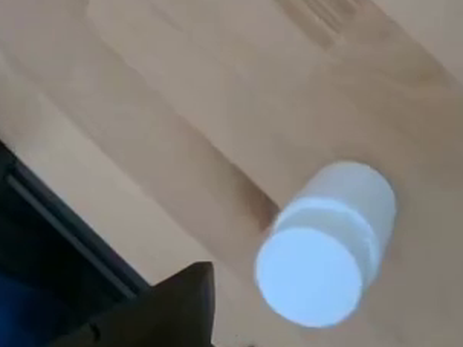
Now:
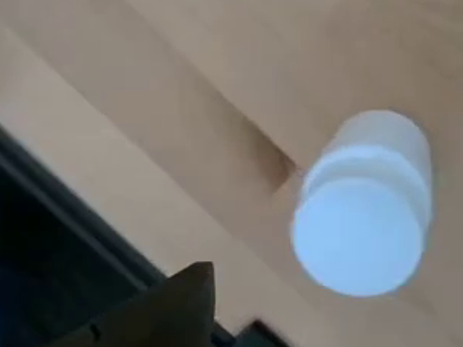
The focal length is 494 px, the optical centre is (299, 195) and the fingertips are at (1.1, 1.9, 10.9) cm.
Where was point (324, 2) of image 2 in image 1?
[298, 70]
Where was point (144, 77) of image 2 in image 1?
[149, 131]
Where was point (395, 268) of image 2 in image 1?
[341, 302]
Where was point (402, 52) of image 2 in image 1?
[366, 113]
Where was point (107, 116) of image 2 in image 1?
[119, 164]
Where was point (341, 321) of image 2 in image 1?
out of view
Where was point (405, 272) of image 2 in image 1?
[350, 306]
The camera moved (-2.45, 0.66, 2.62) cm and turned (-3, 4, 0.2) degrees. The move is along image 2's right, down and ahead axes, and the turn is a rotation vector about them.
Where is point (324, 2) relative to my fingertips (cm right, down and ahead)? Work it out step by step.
Same point in image 1: (298, 70)
Lens distortion: small
Corrected for the turn = (298, 70) rotated by (3, -4, -0.2) degrees = (263, 42)
Parallax in x = 263 - 324 = -61 px
Pixels from centre = 263 - 299 = -36 px
Depth = (focal length * move right - pixels from centre * move ahead) / parallax = (494 * (-2.45) - (-36) * 2.62) / (-61) = (-1210.3 - (-94.32)) / (-61) = -1115.98 / (-61) = 18.3 cm
Right of the camera = (x - centre x) * depth / focal length = (324 - 299) * 18.3 / 494 = 0.9 cm
Down from the camera = (y - centre y) * depth / focal length = (2 - 195) * 18.3 / 494 = -7.1 cm
Offset = (right, down, depth) - fingertips = (0.9, -7.1, 18.3) - (1.1, 1.9, 10.9) = (-0.2, -9.0, 7.4) cm
Between the fingers? no
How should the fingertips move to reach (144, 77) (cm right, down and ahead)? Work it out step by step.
Same point in image 1: (149, 131)
Lens distortion: small
Corrected for the turn = (149, 131) rotated by (3, -4, -0.2) degrees = (109, 103)
Parallax in x = 109 - 144 = -35 px
Pixels from centre = 109 - 299 = -190 px
Depth = (focal length * move right - pixels from centre * move ahead) / parallax = (494 * (-2.45) - (-190) * 2.62) / (-35) = (-1210.3 - (-497.8)) / (-35) = -712.5 / (-35) = 20.4 cm
Right of the camera = (x - centre x) * depth / focal length = (144 - 299) * 20.4 / 494 = -6.4 cm
Down from the camera = (y - centre y) * depth / focal length = (77 - 195) * 20.4 / 494 = -4.9 cm
Offset = (right, down, depth) - fingertips = (-6.4, -4.9, 20.4) - (1.1, 1.9, 10.9) = (-7.5, -6.8, 9.5) cm
Between the fingers? no
